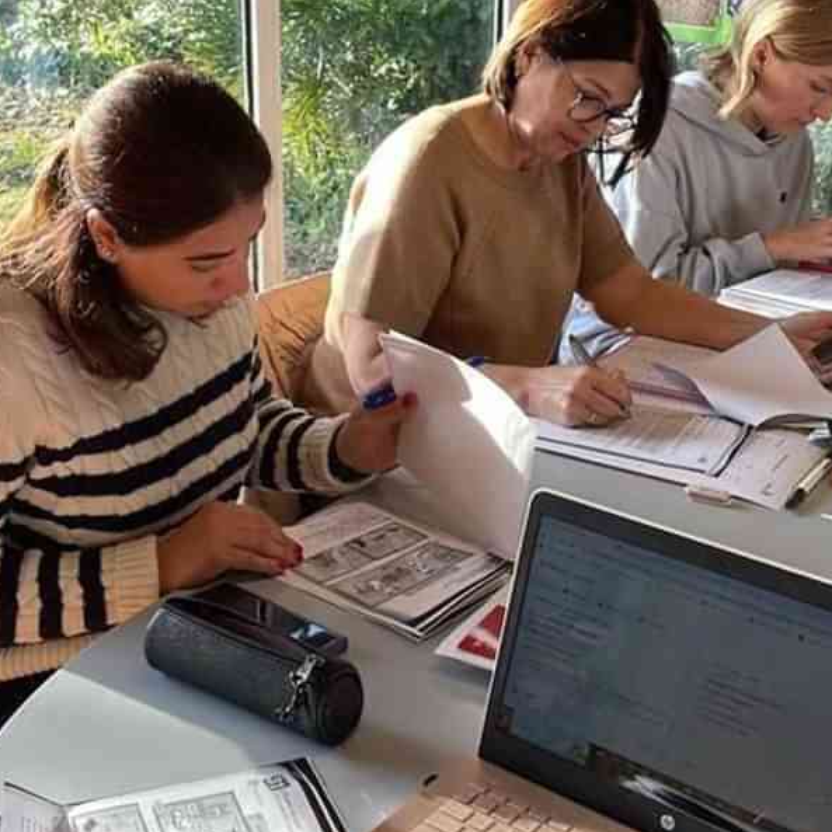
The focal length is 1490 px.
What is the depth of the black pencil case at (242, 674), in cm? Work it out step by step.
Opposite edges: (149, 619), (363, 714)
Actual span across the line of sight ≈ 18.1 cm
Span in pixels = √((363 − 149)² + (714 − 619)²) = 234 px
Distance from the camera = focal length × actual span / span in pixels = 1490 × 18.1 / 234 = 115.3 cm
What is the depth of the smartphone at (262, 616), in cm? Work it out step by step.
Opposite edges: (198, 593), (344, 656)
Actual span across the line of sight ≈ 13.1 cm
Span in pixels = √((344 − 198)² + (656 − 593)²) = 159 px
Distance from the camera = focal length × actual span / span in pixels = 1490 × 13.1 / 159 = 122.8 cm
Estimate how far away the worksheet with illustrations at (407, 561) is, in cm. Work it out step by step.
Opposite edges: (295, 524), (479, 601)
Actual span across the line of sight ≈ 18.8 cm
Span in pixels = √((479 − 295)² + (601 − 524)²) = 199 px
Distance from the camera = focal length × actual span / span in pixels = 1490 × 18.8 / 199 = 140.8 cm
